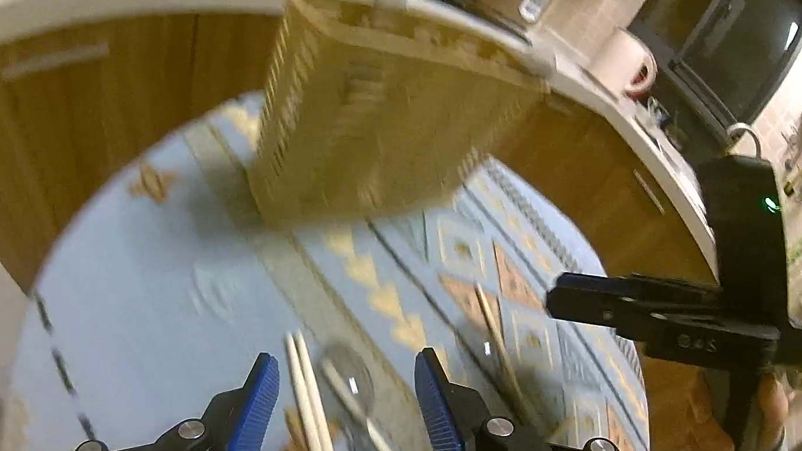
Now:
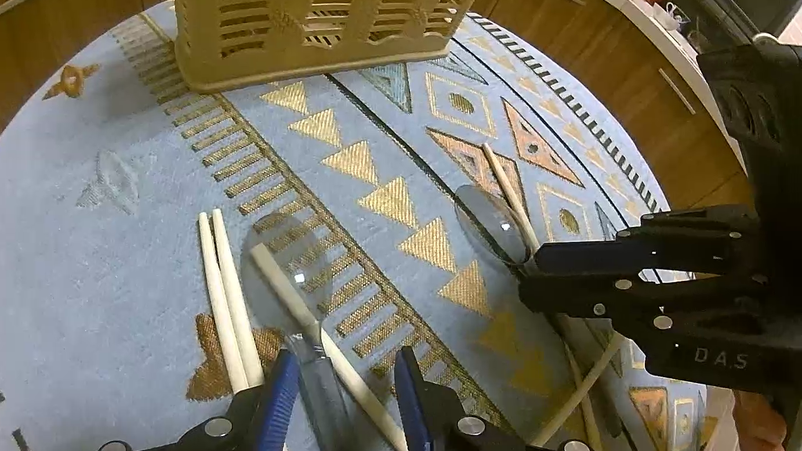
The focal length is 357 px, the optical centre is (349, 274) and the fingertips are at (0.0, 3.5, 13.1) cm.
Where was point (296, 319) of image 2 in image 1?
[351, 414]
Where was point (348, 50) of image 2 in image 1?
[387, 204]
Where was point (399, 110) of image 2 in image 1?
[419, 259]
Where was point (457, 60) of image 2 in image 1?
[461, 206]
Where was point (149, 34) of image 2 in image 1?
[219, 151]
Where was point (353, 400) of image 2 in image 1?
out of view
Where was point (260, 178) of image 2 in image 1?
[325, 310]
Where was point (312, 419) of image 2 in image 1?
out of view
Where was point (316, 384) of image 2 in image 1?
out of view
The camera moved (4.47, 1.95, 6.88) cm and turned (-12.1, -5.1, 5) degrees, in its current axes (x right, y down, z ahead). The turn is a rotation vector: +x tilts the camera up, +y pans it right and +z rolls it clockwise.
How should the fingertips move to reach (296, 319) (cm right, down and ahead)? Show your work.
In image 1: (351, 414)
Lens distortion: small
Corrected for the turn = (351, 414) rotated by (12.1, 5.1, -5) degrees = (390, 331)
Disparity in x = 390 - 296 = 94 px
Pixels from centre = 390 - 349 = 41 px
Depth = (focal length × move right - pixels from centre × move ahead) / disparity = (357 × 4.47 - 41 × 6.88) / 94 = (1595.79 - 282.08) / 94 = 1313.71 / 94 = 14.0 cm
Right of the camera = (x - centre x) × depth / focal length = (296 - 349) × 14.0 / 357 = -2.1 cm
Down from the camera = (y - centre y) × depth / focal length = (319 - 274) × 14.0 / 357 = 1.8 cm
Offset = (right, down, depth) - fingertips = (-2.1, 1.8, 14.0) - (0.0, 3.5, 13.1) = (-2.1, -1.7, 0.9) cm
Is that point where the fingertips would close? maybe
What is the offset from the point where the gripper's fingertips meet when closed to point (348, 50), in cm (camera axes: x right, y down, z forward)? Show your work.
In image 1: (387, 204)
Lens distortion: too large to triangulate
Depth by eye ≈ 17.7 cm
Right of the camera ≈ 0.0 cm
Down from the camera ≈ -12.9 cm
Offset = (right, down, depth) - fingertips = (0.0, -12.9, 17.7) - (0.0, 3.5, 13.1) = (0.0, -16.4, 4.6) cm
Is that point where the fingertips would close? no
